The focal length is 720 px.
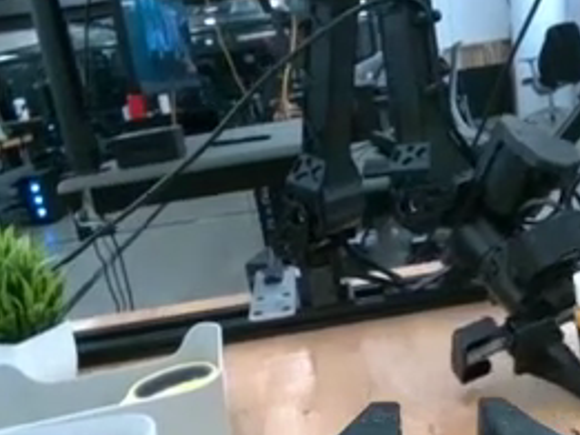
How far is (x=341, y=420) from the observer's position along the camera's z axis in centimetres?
55.0

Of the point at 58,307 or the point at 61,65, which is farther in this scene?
the point at 61,65

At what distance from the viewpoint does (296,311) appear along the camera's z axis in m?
0.769

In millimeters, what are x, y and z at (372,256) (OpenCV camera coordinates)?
(102, 49, 876)

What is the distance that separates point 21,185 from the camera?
4.225 meters

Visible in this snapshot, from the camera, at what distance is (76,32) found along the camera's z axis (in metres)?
1.199

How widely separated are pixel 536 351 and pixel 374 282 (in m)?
0.298

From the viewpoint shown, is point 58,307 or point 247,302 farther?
point 247,302

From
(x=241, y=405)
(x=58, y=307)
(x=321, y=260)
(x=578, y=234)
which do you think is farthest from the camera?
(x=321, y=260)

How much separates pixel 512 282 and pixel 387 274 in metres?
0.257

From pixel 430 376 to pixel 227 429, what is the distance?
0.192 meters

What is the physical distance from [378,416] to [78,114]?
1.187 m

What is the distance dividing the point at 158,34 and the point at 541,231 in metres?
0.830

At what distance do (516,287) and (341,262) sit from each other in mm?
282

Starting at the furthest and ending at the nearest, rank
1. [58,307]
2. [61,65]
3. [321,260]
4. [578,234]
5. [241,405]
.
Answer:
[61,65], [321,260], [58,307], [241,405], [578,234]

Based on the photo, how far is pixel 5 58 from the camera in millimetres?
4376

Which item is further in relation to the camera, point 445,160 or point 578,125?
point 578,125

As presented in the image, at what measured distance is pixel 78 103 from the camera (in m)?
1.213

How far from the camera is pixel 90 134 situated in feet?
4.054

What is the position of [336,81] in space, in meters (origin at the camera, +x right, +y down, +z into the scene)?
(0.046, -0.127, 0.694)

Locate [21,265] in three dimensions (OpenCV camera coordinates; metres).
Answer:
(-0.238, 0.045, 0.669)

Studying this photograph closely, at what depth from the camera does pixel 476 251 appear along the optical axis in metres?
0.588

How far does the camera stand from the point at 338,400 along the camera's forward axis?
0.586 metres
